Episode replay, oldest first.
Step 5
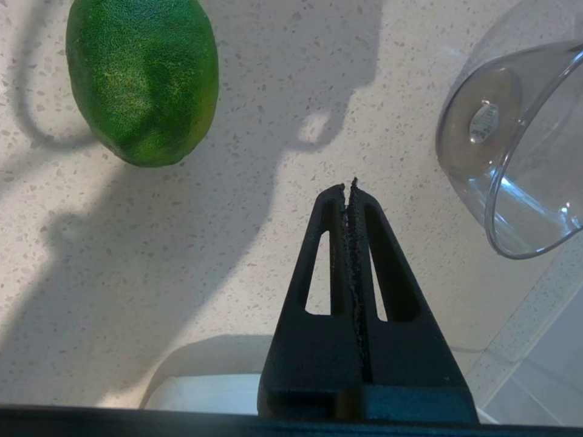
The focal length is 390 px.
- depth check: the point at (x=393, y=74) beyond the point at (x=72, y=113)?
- yep
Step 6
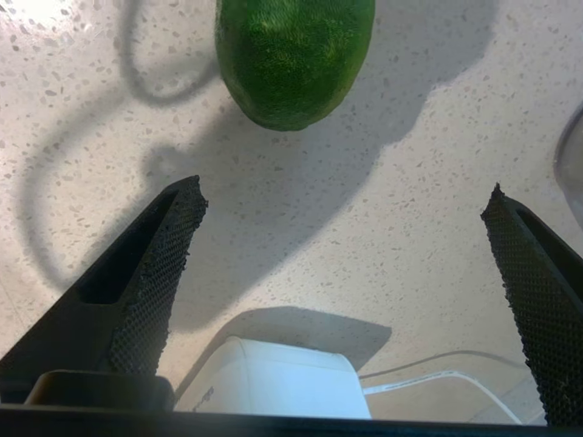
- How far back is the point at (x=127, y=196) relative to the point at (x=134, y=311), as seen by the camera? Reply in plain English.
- The point at (x=127, y=196) is farther by 13.3 centimeters.
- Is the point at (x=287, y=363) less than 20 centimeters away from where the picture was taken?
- nope
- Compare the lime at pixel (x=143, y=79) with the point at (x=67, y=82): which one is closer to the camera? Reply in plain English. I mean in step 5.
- Looks like the lime at pixel (x=143, y=79).
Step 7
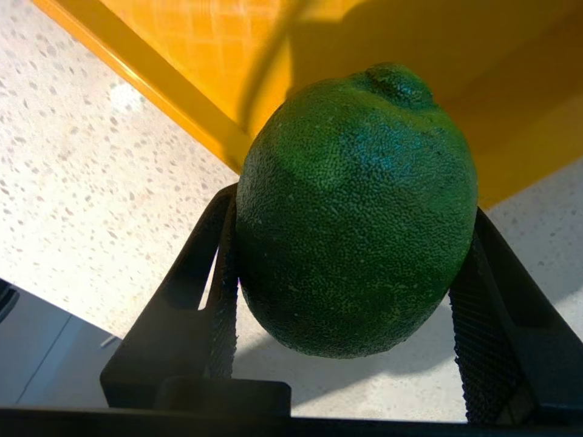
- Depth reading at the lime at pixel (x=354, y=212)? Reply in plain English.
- Looks like 7.9 centimeters.
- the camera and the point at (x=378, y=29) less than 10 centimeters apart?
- nope
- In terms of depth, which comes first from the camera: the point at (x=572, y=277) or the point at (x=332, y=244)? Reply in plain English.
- It's the point at (x=332, y=244).
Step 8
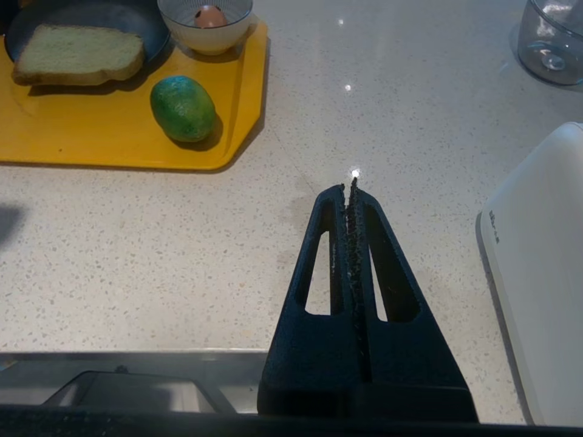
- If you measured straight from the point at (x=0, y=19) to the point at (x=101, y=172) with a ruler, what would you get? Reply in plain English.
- About 28.6 centimeters, straight-line.
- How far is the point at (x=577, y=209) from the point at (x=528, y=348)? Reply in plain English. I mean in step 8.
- Just about 11.5 centimeters.
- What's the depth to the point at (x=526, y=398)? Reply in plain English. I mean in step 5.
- About 53.9 centimeters.
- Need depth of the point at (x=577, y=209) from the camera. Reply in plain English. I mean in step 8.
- The depth is 25.5 centimeters.
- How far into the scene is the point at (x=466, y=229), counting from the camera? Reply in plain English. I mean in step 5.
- Close to 38.0 centimeters.
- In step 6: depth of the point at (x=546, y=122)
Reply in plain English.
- Maybe 26.5 centimeters.
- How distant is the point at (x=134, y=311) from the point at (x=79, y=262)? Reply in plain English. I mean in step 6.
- About 17.6 centimeters apart.
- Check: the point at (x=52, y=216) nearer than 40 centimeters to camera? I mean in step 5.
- yep
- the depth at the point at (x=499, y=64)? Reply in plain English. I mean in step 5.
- The depth is 28.2 centimeters.
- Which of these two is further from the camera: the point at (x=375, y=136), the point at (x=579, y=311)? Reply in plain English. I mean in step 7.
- The point at (x=579, y=311) is further away.
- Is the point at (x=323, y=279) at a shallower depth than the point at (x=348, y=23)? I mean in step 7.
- yep
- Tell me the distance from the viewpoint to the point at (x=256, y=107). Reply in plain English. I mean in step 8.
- Close to 43.5 centimeters.
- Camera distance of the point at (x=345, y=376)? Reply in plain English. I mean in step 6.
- Roughly 31.0 centimeters from the viewpoint.
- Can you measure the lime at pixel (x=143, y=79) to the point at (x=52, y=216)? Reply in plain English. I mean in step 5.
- About 10.6 centimeters apart.
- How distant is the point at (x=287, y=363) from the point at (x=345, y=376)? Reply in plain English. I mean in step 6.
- Somewhere around 5.1 centimeters.
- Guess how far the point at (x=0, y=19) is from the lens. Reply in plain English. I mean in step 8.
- It's about 51.5 centimeters away.
